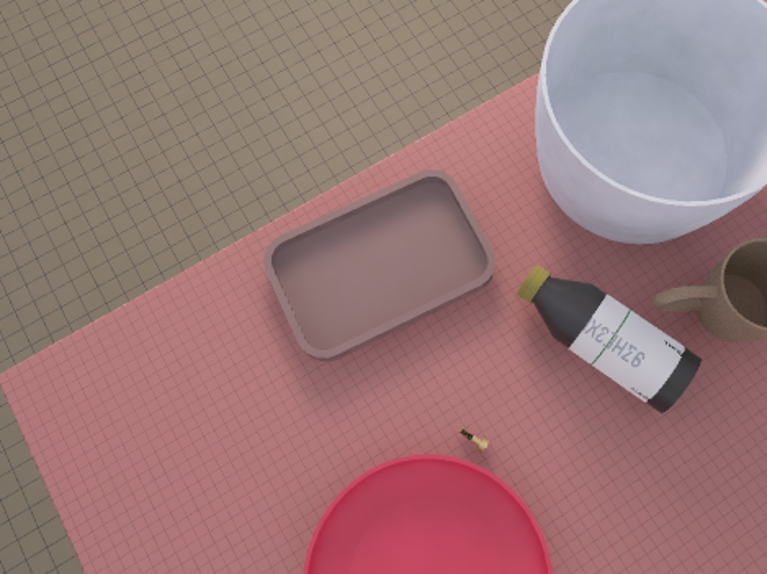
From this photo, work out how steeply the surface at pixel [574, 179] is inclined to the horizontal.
86°
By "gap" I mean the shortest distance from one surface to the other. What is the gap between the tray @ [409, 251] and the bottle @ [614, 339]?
0.026 m
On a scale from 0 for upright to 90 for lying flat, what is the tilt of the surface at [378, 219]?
90°
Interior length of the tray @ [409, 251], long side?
0.166 m
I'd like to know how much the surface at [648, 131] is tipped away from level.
0°
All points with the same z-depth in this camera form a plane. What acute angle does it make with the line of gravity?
74°
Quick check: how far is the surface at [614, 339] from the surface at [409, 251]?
0.186 m
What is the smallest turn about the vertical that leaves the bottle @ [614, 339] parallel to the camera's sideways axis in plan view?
37°
